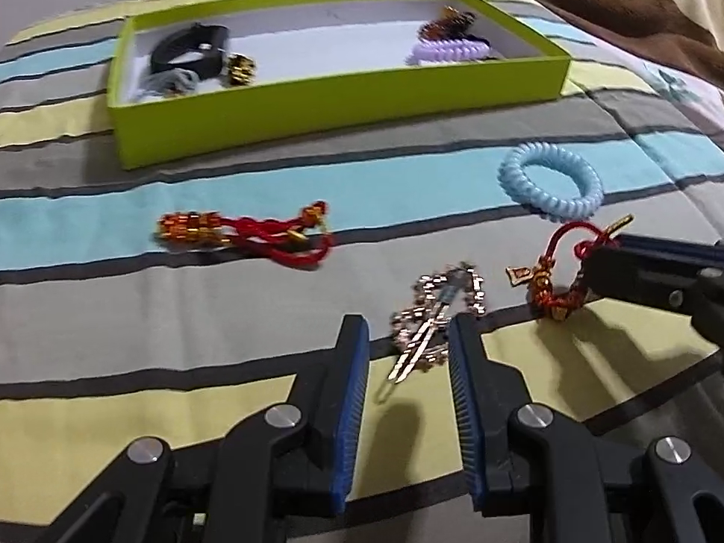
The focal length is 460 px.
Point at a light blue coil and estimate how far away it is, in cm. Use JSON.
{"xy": [551, 156], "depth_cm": 23.7}
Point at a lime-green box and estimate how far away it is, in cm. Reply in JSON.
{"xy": [307, 38], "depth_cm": 32.2}
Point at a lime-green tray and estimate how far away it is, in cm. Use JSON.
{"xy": [170, 129], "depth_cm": 18.9}
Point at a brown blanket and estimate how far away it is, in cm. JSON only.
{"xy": [684, 14], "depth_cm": 65.1}
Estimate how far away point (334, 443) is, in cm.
7.3
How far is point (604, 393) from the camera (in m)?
0.142
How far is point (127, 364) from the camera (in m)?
0.126
